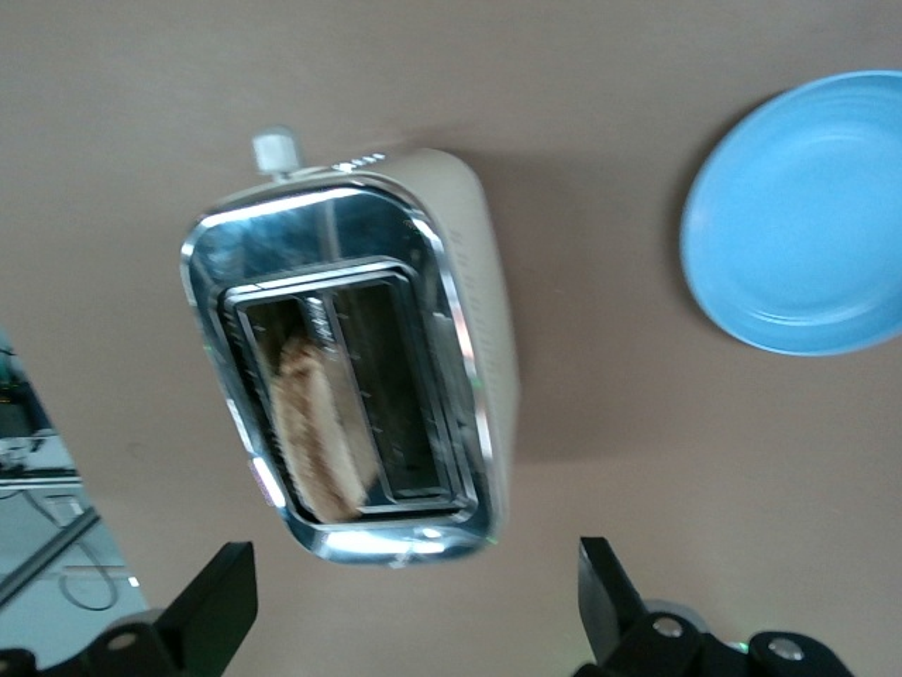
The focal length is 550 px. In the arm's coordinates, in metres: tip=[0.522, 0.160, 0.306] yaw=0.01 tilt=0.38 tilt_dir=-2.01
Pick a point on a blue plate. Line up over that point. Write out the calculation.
Blue plate: at (794, 212)
Spot straight below the gripper: (486, 333)
Offset right in the picture ≈ 0.208 m
Offset up in the picture ≈ 0.044 m
Picture right, in the arm's axes = (cos(yaw), sin(yaw)) = (cos(0.01), sin(0.01)) = (1.000, 0.010)
Picture up, in the arm's axes = (-sin(yaw), cos(yaw)) = (-0.010, 1.000)
Move = offset right × picture right + offset up × picture up = 0.208 × (1.000, 0.010) + 0.044 × (-0.010, 1.000) = (0.208, 0.046) m
Target = tip + move = (0.522, 0.160) + (0.208, 0.046) = (0.730, 0.206) m
Distance to move = √(0.208² + 0.046²) = 0.213 m
Lined up before the move (within 0.02 m)? 0.213 ≥ 0.02, so no
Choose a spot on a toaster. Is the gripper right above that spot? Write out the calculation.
Toaster: at (343, 282)
Spot straight below the gripper: (486, 333)
Offset right in the picture ≈ -0.071 m
Offset up in the picture ≈ 0.037 m
Picture right, in the arm's axes = (cos(yaw), sin(yaw)) = (cos(0.01), sin(0.01)) = (1.000, 0.010)
Picture up, in the arm's axes = (-sin(yaw), cos(yaw)) = (-0.010, 1.000)
Move = offset right × picture right + offset up × picture up = -0.071 × (1.000, 0.010) + 0.037 × (-0.010, 1.000) = (-0.071, 0.036) m
Target = tip + move = (0.522, 0.160) + (-0.071, 0.036) = (0.451, 0.196) m
Distance to move = √((-0.071)² + 0.036²) = 0.080 m
Lined up (within 0.02 m)? 0.080 ≥ 0.02, so no
